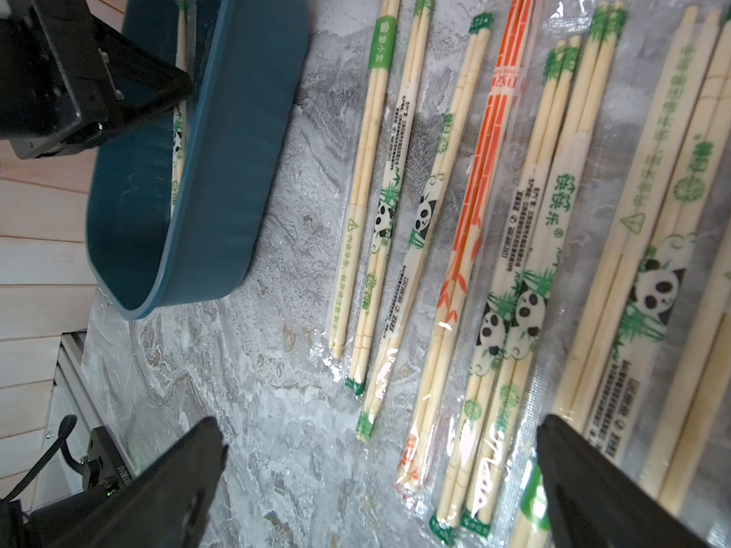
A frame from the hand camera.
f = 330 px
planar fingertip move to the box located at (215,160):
101 mm to the left and 44 mm up
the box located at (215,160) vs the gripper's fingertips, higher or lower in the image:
higher
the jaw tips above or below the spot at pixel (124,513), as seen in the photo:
above
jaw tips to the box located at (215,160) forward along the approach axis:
131 mm
